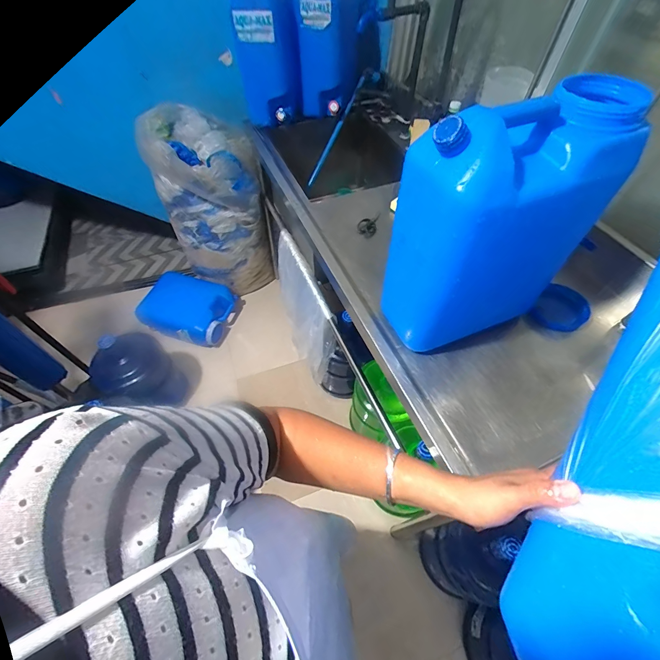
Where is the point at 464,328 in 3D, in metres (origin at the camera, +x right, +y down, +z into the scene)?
(0.261, -0.003, 0.643)

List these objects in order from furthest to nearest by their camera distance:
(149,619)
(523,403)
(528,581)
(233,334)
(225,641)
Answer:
1. (233,334)
2. (523,403)
3. (528,581)
4. (225,641)
5. (149,619)

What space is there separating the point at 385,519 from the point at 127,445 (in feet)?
4.283

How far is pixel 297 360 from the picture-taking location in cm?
173.7

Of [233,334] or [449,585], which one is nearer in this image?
[449,585]

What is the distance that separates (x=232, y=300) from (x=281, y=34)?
1.199 m

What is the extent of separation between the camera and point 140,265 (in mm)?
2235

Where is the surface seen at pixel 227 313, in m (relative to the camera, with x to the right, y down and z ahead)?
(-0.578, -0.093, 1.859)

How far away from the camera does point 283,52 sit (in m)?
1.198

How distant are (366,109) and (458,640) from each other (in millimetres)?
2063

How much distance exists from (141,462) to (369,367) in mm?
1095

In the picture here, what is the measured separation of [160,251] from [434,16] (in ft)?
6.367

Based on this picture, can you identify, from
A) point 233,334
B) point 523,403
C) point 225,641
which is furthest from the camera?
point 233,334

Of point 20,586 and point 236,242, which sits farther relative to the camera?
point 236,242

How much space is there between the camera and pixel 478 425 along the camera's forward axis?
63.1 cm

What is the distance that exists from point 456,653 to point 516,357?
1.040 metres

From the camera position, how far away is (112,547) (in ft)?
0.572

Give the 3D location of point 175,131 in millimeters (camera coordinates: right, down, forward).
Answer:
(-694, -894, 1488)

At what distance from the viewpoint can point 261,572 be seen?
21.1 centimetres

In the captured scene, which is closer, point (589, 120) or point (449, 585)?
point (589, 120)

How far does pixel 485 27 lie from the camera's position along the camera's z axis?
1080mm

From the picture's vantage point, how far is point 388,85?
1.456 metres

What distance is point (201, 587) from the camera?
192mm
